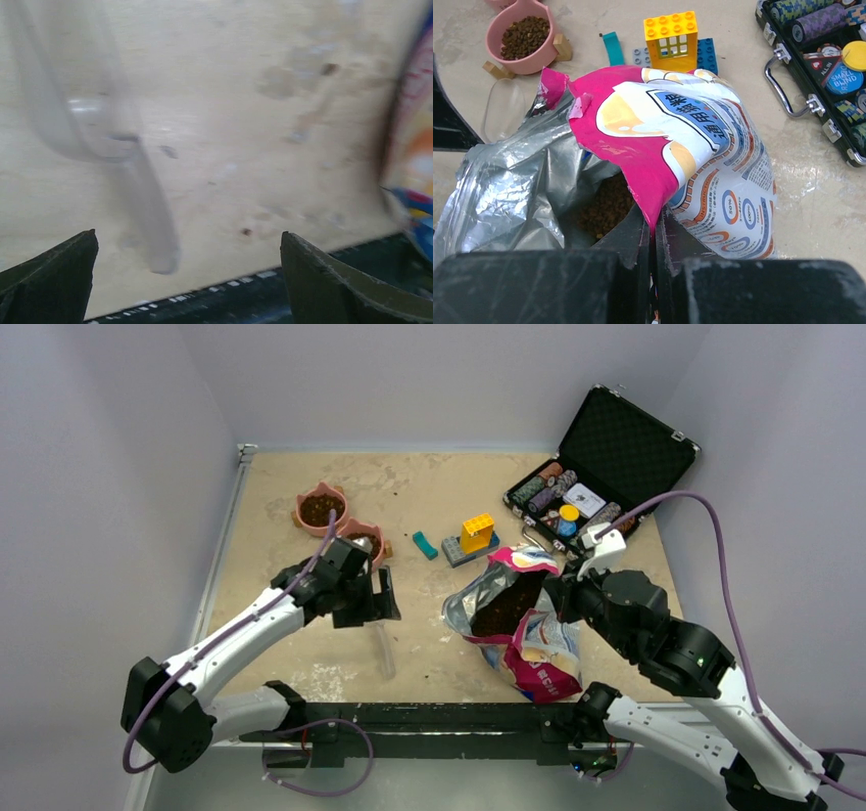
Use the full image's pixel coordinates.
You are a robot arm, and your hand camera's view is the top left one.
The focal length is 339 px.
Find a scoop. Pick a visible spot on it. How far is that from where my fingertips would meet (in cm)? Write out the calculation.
Where the fingertips would meet: pixel (188, 237), depth ≈ 14.8 cm
Scoop: pixel (96, 125), depth ≈ 21.1 cm
Forward = object depth - fingertip depth = 21.1 - 14.8 = 6.3 cm
Right of the fingertips ≈ -6.1 cm
Down from the fingertips ≈ -6.0 cm
Distance = √(forward² + right² + down²) = √(6.3² + (-6.1)² + (-6.0)²) = 10.6 cm
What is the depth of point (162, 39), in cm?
20.3
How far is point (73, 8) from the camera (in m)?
0.179
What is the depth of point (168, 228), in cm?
26.8
